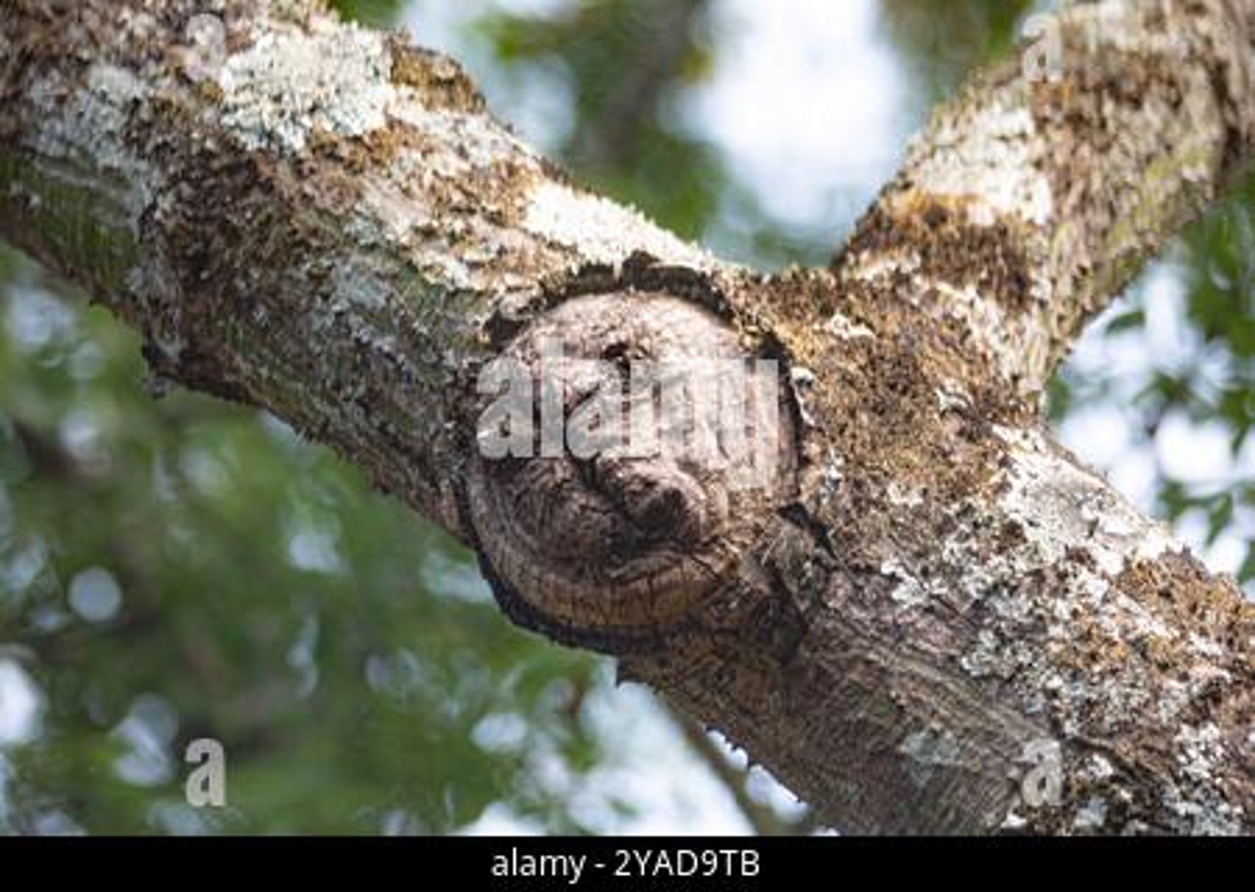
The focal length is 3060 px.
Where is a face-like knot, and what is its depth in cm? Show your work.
Position in the image: (623, 466)
Endpoints: (556, 636), (690, 305)
Apparent size = sqrt((690 - 556)^2 + (636 - 305)^2) = 357 px
True size ≈ 12.5 cm
Distance = focal length * true size / apparent size = 3060 * 12.5 / 357 = 107.1 cm
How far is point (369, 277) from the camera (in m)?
1.143
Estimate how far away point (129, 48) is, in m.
1.221
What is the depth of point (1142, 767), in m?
1.024
